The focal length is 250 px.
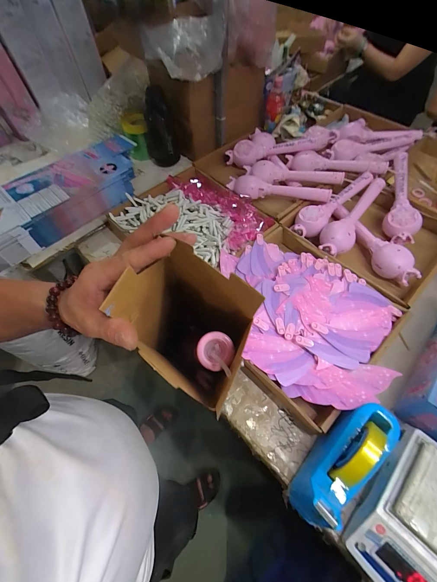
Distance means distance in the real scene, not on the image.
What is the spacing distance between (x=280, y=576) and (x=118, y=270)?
929mm

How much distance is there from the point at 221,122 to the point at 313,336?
81.8 cm

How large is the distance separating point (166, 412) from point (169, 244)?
3.811 ft

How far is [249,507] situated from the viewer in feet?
3.155

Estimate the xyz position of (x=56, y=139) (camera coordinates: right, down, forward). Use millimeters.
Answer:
(-644, -601, 998)

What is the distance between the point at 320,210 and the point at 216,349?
24.04 inches

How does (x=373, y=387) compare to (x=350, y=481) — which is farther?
(x=373, y=387)

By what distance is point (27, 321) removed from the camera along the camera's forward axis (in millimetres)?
263

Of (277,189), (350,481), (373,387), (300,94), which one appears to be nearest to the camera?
(350,481)

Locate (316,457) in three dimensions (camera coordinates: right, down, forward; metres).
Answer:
(0.168, 0.286, 0.431)

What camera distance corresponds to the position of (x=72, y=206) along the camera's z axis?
73.6 centimetres

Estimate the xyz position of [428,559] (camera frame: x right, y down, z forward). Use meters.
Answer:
(0.294, 0.376, 0.352)

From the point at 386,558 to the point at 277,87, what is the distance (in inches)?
49.37

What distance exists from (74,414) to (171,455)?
2.962 ft

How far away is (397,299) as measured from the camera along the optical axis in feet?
1.929

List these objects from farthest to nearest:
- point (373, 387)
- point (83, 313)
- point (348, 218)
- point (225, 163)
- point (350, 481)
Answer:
1. point (225, 163)
2. point (348, 218)
3. point (373, 387)
4. point (350, 481)
5. point (83, 313)

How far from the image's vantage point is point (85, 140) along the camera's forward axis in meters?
1.019

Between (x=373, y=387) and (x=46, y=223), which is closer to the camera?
(x=373, y=387)

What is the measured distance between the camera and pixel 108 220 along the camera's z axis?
0.774 metres

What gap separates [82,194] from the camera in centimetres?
73.6

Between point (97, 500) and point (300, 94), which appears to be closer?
point (97, 500)

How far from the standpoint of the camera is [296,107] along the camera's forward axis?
1184mm

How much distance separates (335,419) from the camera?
452 millimetres
